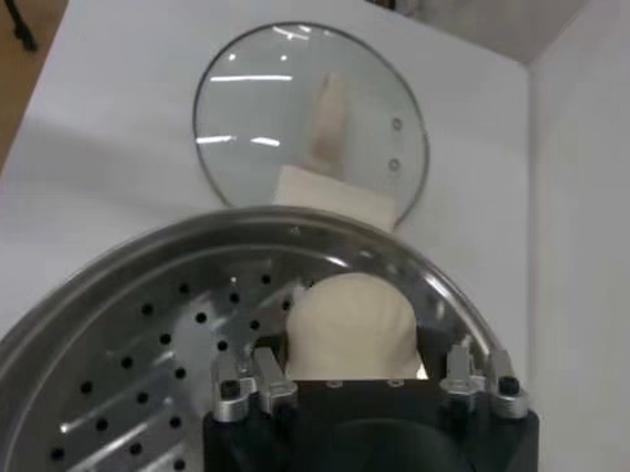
Q1. Estimate depth: the point at x=76, y=391.
[A] 4.6 inches
[B] 9.8 inches
A1. [B] 9.8 inches

Q2. From this vantage point, how far off is the point at x=350, y=362?
[A] 8.4 inches
[B] 28.2 inches
[C] 15.4 inches
A2. [A] 8.4 inches

Q3. Can you tell how much farther the camera is from the point at x=549, y=77 than from the point at x=144, y=340?
[A] 13.1 inches
[B] 23.8 inches
A3. [A] 13.1 inches

Q4. If I'm looking through this camera, how far away is the point at x=408, y=402?
[A] 5.9 inches
[B] 15.4 inches
[C] 9.5 inches
[D] 24.8 inches
A4. [A] 5.9 inches

Q5. How far does the point at x=493, y=281 lie from the point of view of this shot?
[A] 20.3 inches
[B] 13.1 inches
A5. [A] 20.3 inches

Q6. how far away is the point at x=361, y=368 from the camera in this shot
[A] 8.3 inches
[B] 5.7 inches
A6. [A] 8.3 inches

Q7. What's the 3D distance the point at x=76, y=391 to the point at x=350, y=362?
[A] 11.5 inches
[B] 6.4 inches
A7. [B] 6.4 inches

Q8. How far does the point at x=144, y=340 sit from the point at x=361, y=368?
[A] 5.5 inches
[B] 2.8 inches
[C] 10.9 inches
A8. [A] 5.5 inches

